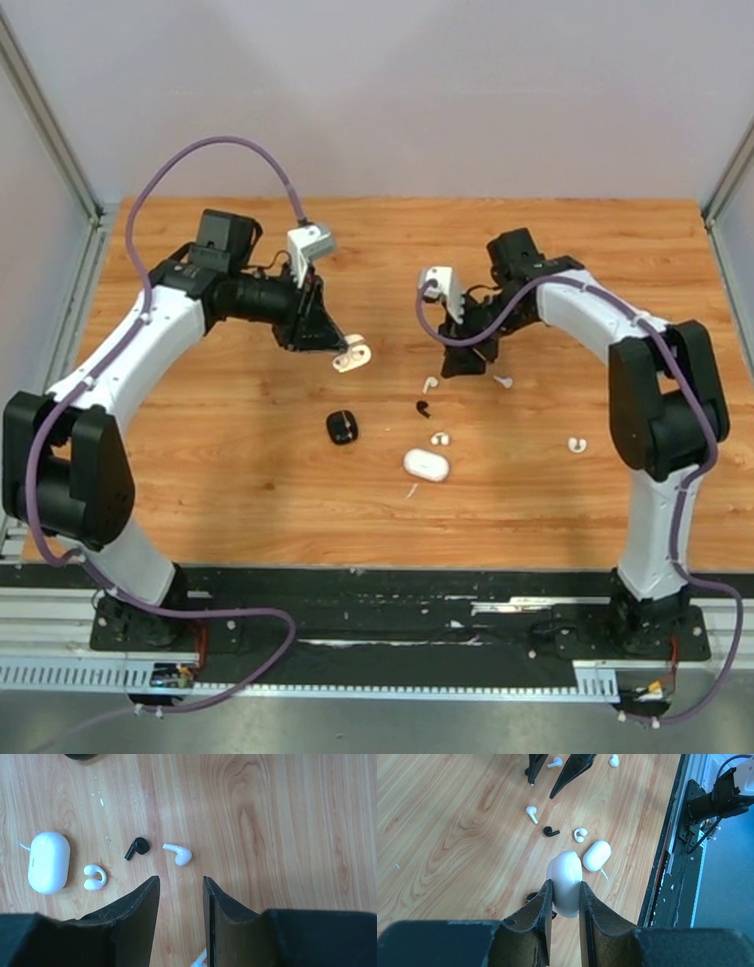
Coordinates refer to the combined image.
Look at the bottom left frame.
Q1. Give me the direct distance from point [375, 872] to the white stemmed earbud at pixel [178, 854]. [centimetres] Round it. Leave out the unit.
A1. 19

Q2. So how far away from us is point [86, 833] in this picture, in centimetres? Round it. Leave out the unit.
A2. 21

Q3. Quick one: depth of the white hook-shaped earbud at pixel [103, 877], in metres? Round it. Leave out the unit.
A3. 0.21

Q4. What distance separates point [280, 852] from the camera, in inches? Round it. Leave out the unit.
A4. 7

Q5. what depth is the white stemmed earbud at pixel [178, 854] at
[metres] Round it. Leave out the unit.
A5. 0.19

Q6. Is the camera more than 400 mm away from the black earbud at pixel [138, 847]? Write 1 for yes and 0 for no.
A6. 0

